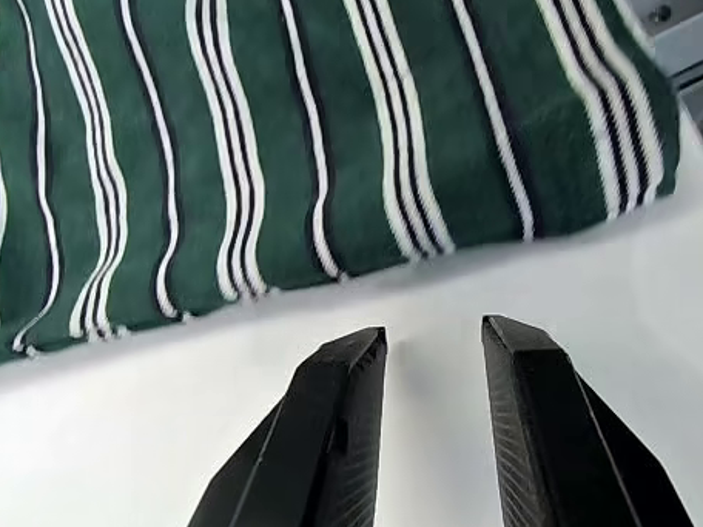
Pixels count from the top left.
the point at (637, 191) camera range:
4.2 inches
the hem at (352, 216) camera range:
4.8 inches
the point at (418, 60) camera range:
5.0 inches
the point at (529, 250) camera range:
4.5 inches
